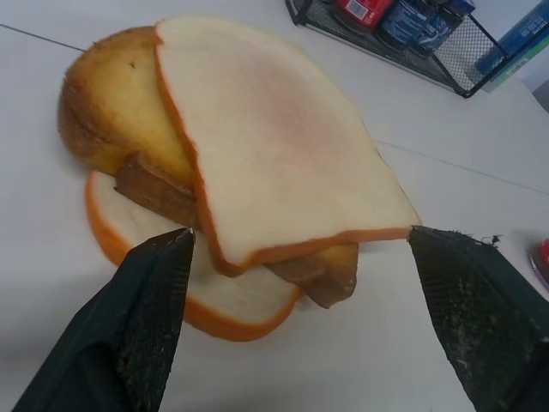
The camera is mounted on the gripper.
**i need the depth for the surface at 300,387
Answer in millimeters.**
128mm.

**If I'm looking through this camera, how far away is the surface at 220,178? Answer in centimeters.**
12.2cm.

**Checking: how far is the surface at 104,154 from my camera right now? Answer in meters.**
0.122m.

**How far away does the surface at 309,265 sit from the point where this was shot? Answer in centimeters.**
13.1cm.

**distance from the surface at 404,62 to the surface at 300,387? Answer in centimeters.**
41.5cm.

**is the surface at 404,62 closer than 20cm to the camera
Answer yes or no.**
No.

